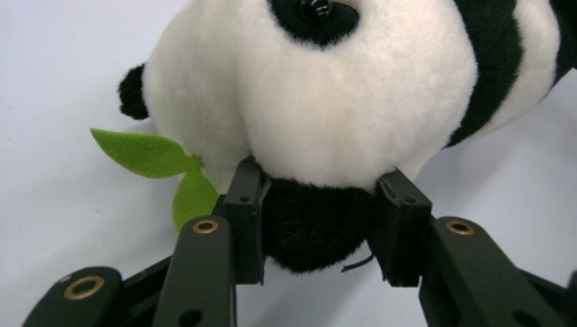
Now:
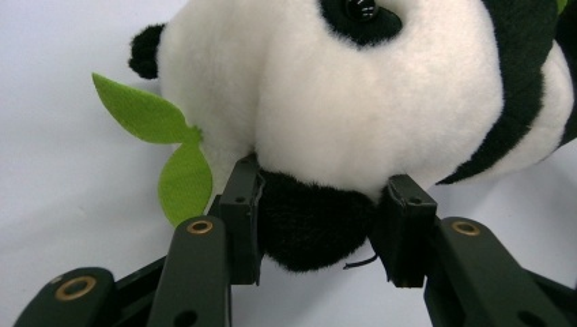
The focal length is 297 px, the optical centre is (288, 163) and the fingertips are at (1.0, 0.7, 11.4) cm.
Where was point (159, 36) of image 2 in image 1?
[141, 78]
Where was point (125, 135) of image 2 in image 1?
[133, 177]
